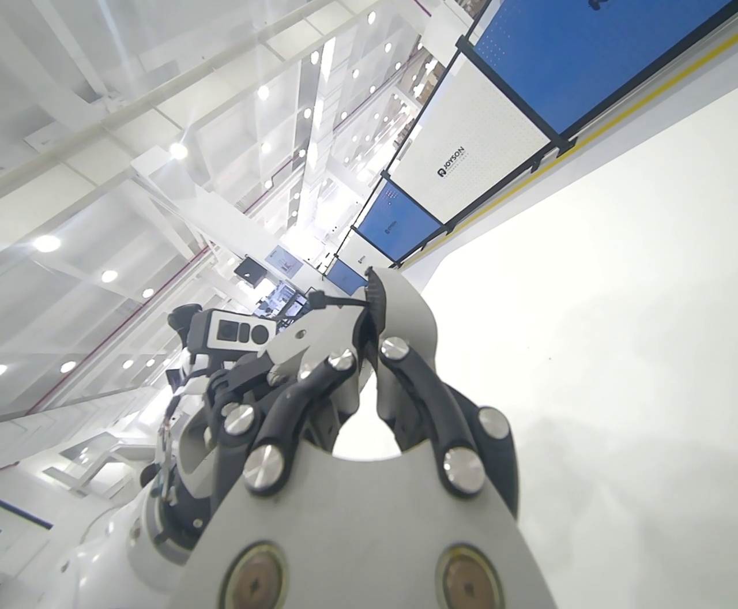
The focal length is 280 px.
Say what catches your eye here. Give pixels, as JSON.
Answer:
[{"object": "thin black plastic zip tie", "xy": [340, 301]}]

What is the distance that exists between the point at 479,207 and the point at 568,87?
107.7cm

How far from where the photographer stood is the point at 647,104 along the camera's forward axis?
141.4cm

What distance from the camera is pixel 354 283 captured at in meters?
4.813

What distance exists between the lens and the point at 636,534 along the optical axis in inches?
5.11

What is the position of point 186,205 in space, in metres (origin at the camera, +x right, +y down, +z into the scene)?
(-3.523, -1.646, 4.829)

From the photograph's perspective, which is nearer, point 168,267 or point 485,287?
point 485,287

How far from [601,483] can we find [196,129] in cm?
669.3

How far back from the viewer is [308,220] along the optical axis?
7137 mm

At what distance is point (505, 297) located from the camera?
35.1 cm

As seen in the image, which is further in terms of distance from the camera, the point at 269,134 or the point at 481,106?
the point at 269,134

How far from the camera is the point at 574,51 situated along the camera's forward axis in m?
1.566

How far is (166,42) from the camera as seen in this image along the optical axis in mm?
4381

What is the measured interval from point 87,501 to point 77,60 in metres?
7.683

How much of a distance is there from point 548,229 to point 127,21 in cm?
670.3

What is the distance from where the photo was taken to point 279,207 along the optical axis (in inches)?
281.01

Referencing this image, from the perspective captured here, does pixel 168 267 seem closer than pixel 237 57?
No

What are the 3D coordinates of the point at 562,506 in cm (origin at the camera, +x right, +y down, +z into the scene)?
(11.8, 13.4, 16.2)
